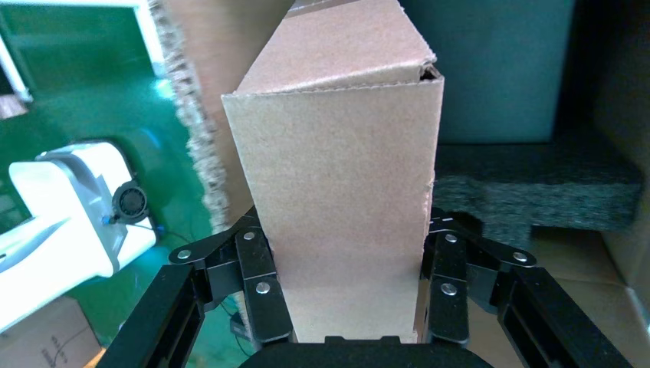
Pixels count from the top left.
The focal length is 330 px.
Q1. Give a pixel on a small box, and its distance along the optical axis in cm.
A1. <338, 192>, 11 cm

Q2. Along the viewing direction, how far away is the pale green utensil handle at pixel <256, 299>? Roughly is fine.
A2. I don't see the pale green utensil handle anywhere in the frame.

Q3. Distance of the surface at <562, 220> from the lens? Roughly is fine.
A3. 28 cm

Q4. What's the depth to the surface at <448, 103>? Roughly is fine.
A4. 37 cm

